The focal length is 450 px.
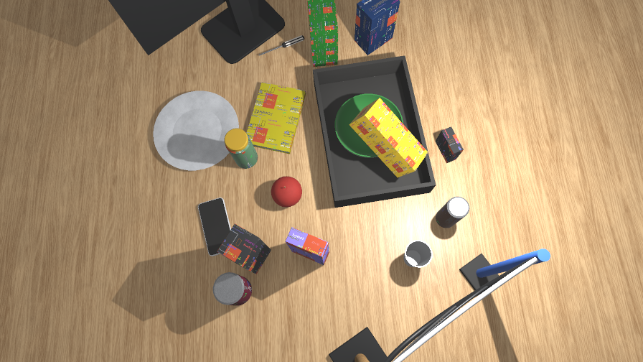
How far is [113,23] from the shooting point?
1.392m

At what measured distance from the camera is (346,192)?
1213mm

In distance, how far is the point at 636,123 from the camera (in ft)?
4.097

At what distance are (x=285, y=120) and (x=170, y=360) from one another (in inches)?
27.10

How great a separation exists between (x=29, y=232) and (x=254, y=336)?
674mm

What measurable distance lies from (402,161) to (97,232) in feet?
2.712

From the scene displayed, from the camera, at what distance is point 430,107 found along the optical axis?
1.280m

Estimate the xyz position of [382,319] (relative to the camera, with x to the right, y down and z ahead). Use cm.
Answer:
(15.3, 34.7, 111.9)

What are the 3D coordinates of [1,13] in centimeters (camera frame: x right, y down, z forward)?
(-101.0, -52.9, 141.5)

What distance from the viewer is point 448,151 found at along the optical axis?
118.3 cm

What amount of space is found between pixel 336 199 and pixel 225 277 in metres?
0.328

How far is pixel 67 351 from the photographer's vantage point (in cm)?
111.9

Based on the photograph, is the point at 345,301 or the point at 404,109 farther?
the point at 404,109

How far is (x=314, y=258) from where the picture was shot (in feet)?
3.560

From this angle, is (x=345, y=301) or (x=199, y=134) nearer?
(x=345, y=301)

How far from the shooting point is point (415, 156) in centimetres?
110.9

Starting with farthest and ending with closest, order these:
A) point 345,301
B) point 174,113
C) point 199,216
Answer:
1. point 174,113
2. point 199,216
3. point 345,301
